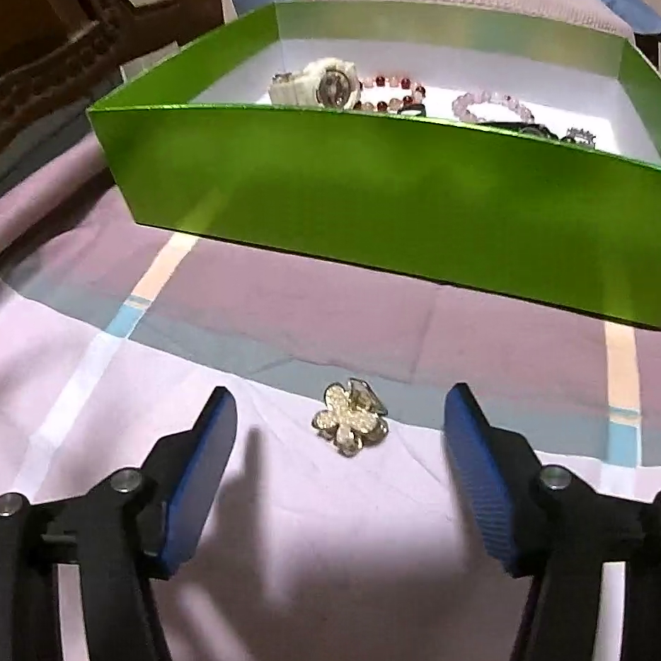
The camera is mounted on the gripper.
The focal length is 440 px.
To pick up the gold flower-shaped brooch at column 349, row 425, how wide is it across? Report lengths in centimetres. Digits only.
2.2
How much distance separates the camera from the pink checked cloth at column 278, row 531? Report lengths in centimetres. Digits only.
11.7
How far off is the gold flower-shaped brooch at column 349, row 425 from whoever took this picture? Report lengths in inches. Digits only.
5.1
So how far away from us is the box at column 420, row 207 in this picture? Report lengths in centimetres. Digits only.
15.4
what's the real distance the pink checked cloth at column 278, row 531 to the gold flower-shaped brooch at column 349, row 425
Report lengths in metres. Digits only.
0.041
